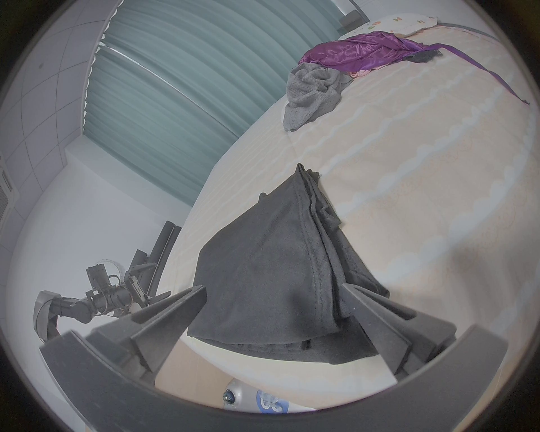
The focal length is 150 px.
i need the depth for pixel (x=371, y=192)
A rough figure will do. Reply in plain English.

That's 13 centimeters.

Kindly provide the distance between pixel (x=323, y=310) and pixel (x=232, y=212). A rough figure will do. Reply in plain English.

They're about 31 centimeters apart.

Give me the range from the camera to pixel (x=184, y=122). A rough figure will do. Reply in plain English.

Pixel (x=184, y=122) sits about 138 centimeters away.

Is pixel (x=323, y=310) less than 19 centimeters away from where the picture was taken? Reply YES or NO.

YES

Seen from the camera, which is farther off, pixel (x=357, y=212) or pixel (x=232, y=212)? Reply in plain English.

Pixel (x=232, y=212), by depth.

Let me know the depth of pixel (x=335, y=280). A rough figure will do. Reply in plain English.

Estimated at 10 centimeters.

